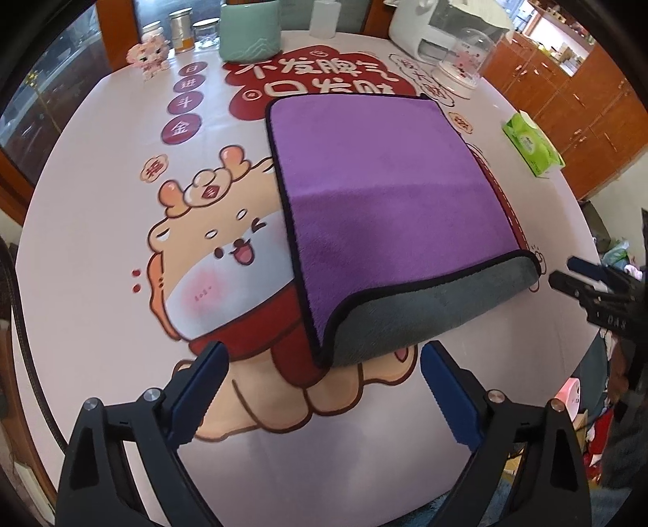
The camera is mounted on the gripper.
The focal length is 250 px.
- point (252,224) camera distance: 20.8 cm
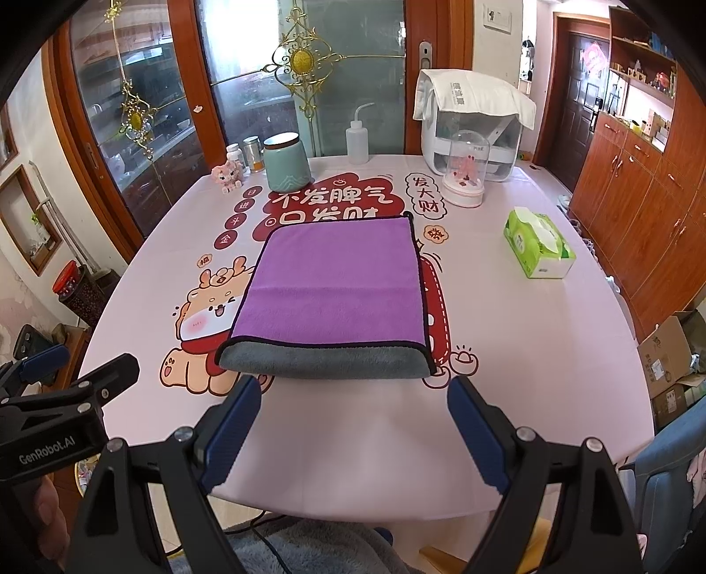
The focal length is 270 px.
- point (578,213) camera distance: 159.7 cm
